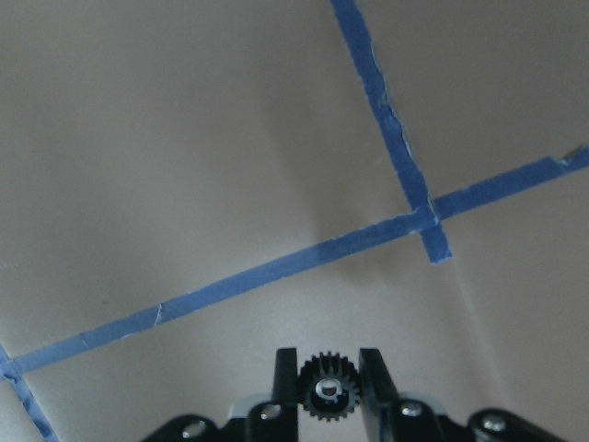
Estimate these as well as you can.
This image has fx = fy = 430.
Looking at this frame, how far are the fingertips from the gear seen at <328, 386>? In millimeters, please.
12 mm

